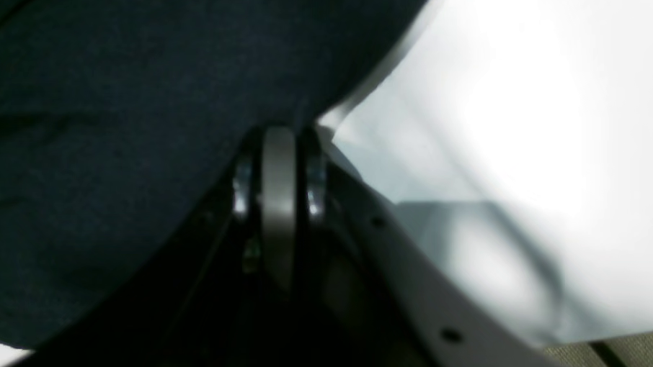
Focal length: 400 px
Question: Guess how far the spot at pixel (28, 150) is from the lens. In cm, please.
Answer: 12.9 centimeters

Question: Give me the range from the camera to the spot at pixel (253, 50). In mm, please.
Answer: 119 millimeters

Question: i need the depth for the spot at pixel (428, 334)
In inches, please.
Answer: 2.2 inches

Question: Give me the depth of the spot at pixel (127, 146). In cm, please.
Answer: 12.7 centimeters

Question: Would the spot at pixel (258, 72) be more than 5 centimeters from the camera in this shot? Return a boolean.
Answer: true

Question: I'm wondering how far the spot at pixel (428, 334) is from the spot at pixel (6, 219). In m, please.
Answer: 0.149 meters

